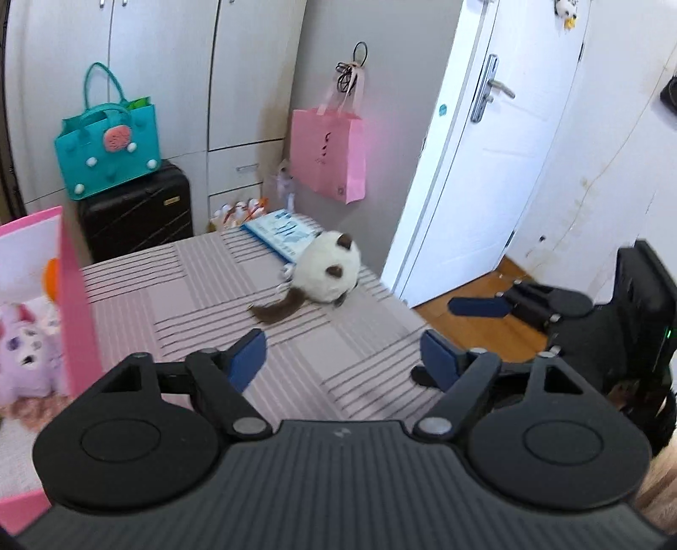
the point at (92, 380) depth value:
17 cm
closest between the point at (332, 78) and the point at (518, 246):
the point at (332, 78)
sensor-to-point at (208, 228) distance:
122 cm
